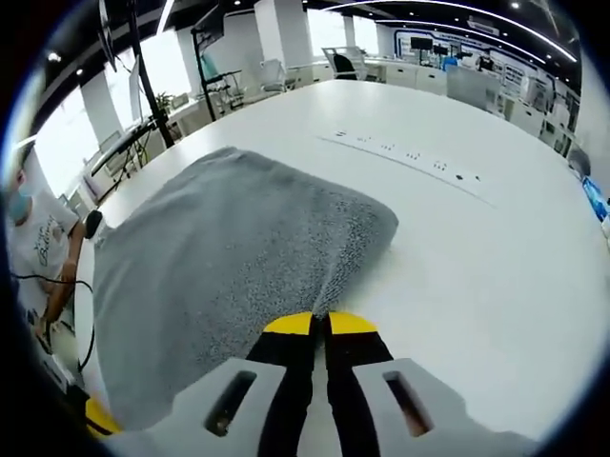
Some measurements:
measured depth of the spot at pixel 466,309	11.1 cm.
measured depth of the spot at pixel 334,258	13.9 cm.
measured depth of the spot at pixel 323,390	9.4 cm.
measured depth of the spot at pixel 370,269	14.5 cm.
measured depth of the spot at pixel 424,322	11.4 cm.
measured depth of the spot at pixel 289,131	35.5 cm.
